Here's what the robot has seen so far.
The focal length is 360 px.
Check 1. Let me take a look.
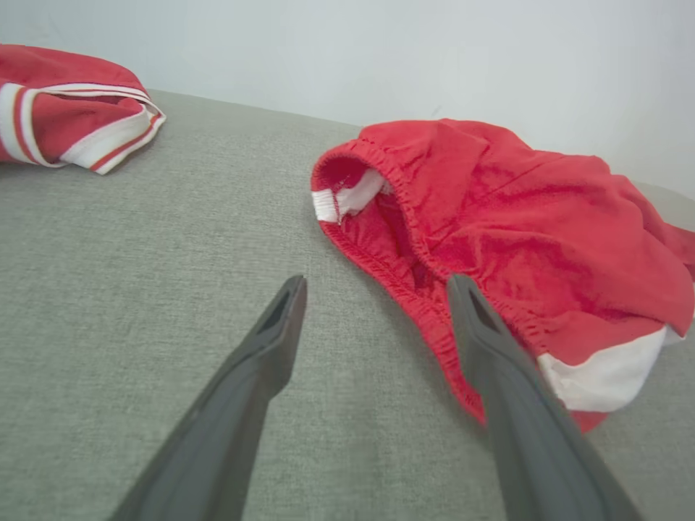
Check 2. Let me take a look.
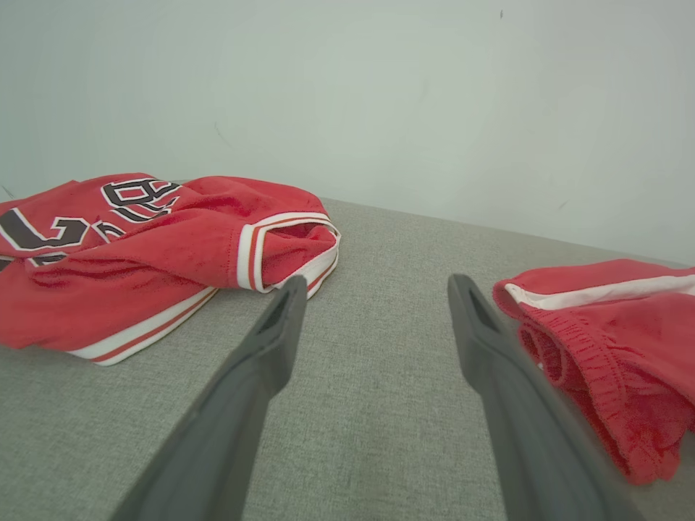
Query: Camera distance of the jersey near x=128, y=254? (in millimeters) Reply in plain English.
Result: The estimated depth of the jersey near x=128, y=254 from the camera is 212 mm.
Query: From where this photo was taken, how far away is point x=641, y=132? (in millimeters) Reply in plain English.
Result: As far as I can tell, point x=641, y=132 is 498 mm from the camera.
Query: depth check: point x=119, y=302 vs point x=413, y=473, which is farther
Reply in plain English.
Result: Of the pair point x=119, y=302 and point x=413, y=473, the one farther out is point x=119, y=302.
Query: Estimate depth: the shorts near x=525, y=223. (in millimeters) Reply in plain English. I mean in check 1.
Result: The shorts near x=525, y=223 are at a depth of 212 mm.
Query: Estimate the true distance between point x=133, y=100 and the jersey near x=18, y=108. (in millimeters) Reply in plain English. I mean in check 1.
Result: As the crow flies, point x=133, y=100 to the jersey near x=18, y=108 is 84 mm.
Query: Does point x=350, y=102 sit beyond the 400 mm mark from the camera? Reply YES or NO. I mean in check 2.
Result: YES.
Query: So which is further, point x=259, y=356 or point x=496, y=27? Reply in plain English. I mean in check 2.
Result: Looking at point x=259, y=356 and point x=496, y=27, the one further back is point x=496, y=27.
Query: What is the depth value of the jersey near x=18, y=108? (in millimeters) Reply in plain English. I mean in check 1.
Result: The camera sees the jersey near x=18, y=108 at a depth of 205 mm.
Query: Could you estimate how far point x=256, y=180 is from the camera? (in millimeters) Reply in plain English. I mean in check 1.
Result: Along the camera's viewing axis, point x=256, y=180 is 266 mm out.
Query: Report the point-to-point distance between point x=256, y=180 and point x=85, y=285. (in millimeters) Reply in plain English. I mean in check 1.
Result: A string stretched from point x=256, y=180 to point x=85, y=285 would measure 130 mm.
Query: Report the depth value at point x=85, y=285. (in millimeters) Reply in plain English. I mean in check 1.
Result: Point x=85, y=285 sits 176 mm from the camera.
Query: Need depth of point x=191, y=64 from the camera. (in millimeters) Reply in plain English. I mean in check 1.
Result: From the lens, point x=191, y=64 is about 539 mm away.
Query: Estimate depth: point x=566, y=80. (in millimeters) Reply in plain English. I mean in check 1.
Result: The camera sees point x=566, y=80 at a depth of 580 mm.
